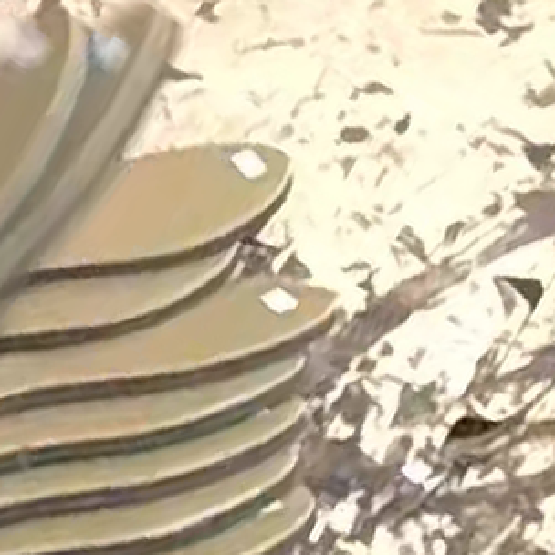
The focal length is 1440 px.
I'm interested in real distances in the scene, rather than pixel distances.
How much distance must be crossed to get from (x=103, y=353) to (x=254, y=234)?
4.99 inches

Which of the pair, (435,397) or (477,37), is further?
(477,37)

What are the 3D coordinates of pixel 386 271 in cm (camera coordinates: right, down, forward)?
(5.9, -0.3, 78.7)

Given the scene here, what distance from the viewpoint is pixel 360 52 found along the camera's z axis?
0.882 metres

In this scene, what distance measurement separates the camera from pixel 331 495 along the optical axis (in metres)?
0.702

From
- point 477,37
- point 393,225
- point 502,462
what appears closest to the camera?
point 502,462

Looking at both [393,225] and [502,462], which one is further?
[393,225]

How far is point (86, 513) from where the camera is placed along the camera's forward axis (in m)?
0.659

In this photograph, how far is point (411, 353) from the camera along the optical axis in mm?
752

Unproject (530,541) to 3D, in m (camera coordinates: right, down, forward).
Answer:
(0.123, 0.128, 0.690)

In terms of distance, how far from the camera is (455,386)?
73.9 cm

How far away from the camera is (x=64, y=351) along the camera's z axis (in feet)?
2.307

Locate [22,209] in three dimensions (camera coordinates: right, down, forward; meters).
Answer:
(-0.096, -0.025, 0.551)

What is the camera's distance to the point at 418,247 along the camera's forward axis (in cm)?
79.5

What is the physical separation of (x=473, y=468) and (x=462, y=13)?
31.7cm

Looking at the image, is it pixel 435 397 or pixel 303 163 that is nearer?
pixel 435 397

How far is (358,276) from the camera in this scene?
787 millimetres

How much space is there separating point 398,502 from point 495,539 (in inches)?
1.99

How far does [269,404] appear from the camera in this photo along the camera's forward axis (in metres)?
0.684

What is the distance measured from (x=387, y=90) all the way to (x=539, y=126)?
0.092 metres

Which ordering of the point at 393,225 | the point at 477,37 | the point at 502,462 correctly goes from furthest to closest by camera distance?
1. the point at 477,37
2. the point at 393,225
3. the point at 502,462

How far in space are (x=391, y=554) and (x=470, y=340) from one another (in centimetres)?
13.1

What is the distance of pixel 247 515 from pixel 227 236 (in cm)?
18.4
